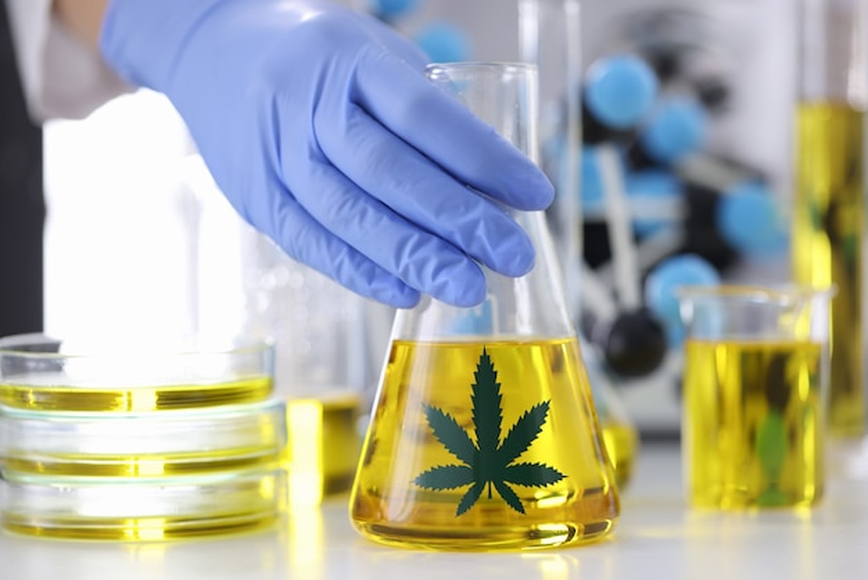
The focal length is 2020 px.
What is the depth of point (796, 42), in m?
0.967
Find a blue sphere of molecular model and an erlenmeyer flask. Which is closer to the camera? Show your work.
Blue sphere of molecular model: pixel (669, 287), depth ≈ 86.3 cm
Erlenmeyer flask: pixel (488, 396), depth ≈ 58.3 cm
Compare the depths: 58.3 < 86.3
Closer to the camera: erlenmeyer flask
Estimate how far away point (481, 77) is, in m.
0.601
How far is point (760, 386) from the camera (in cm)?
68.4
